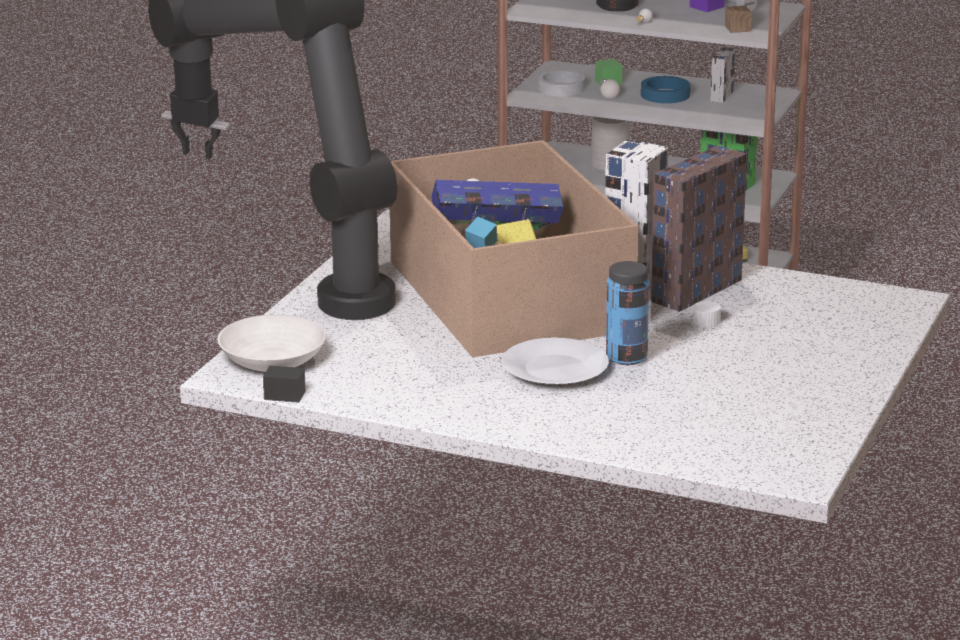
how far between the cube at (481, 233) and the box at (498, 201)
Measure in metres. It comes to 0.11 metres.
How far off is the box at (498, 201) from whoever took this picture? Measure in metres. It's about 3.81 metres away.
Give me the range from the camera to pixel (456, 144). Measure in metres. Approximately 6.33 metres.
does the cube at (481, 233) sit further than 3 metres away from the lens Yes
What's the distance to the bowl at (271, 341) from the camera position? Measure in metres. Depth: 3.69 metres.
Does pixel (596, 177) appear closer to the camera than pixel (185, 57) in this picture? No
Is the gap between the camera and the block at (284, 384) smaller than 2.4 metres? No
